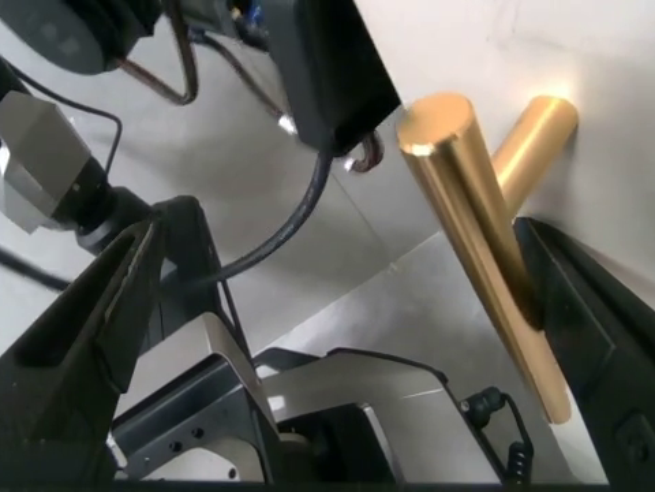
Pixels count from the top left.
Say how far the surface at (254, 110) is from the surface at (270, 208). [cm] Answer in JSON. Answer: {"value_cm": 17.6}
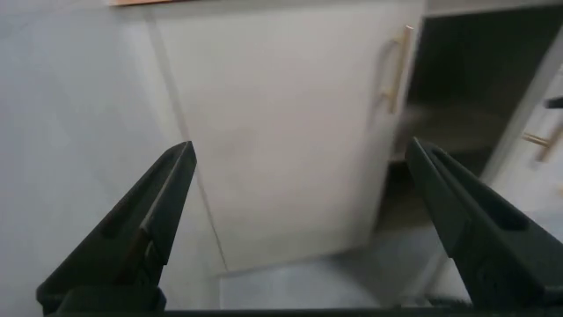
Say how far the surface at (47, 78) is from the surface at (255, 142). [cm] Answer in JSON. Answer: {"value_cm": 37.8}
